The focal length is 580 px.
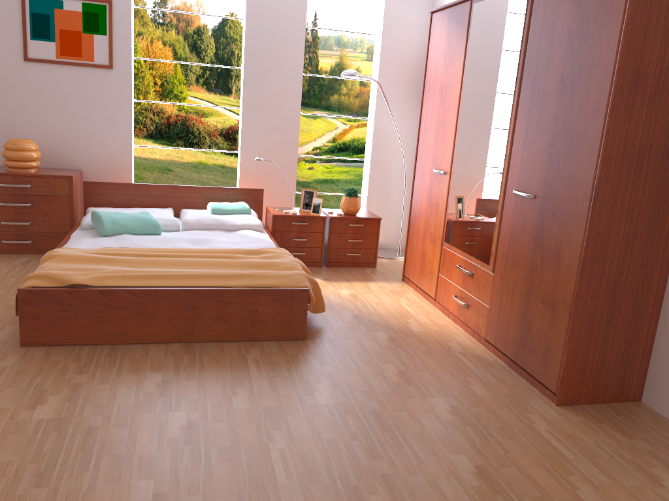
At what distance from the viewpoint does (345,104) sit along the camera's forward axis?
23.1 feet

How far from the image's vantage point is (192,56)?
264 inches

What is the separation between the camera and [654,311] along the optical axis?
2.66 metres

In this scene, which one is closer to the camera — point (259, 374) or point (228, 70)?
point (259, 374)

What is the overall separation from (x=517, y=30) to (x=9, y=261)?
373cm

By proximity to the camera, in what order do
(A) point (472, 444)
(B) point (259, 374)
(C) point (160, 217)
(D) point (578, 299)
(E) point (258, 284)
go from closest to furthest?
(A) point (472, 444)
(D) point (578, 299)
(B) point (259, 374)
(E) point (258, 284)
(C) point (160, 217)

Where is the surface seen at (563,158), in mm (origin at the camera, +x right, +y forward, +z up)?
(1047, 2649, 420)

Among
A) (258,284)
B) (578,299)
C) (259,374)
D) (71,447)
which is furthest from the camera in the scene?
(258,284)

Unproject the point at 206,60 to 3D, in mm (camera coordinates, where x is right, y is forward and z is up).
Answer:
(-1496, 6751, 2219)

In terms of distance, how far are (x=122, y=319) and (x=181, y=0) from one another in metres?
4.84

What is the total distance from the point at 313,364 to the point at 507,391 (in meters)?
0.95

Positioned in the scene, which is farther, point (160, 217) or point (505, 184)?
point (160, 217)

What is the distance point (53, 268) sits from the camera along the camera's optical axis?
305 cm

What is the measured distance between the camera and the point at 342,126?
7101 millimetres

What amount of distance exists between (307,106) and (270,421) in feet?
17.4

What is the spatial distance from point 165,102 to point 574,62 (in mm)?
3410

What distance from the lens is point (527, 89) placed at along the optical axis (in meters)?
2.93

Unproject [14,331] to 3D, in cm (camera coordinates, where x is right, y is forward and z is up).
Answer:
(-167, 301, -42)

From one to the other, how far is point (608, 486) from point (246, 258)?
2.22 m

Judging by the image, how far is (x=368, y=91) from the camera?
23.0 ft

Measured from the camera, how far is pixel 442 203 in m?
3.87

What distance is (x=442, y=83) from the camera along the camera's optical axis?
3.90m

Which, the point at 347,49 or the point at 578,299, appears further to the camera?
the point at 347,49
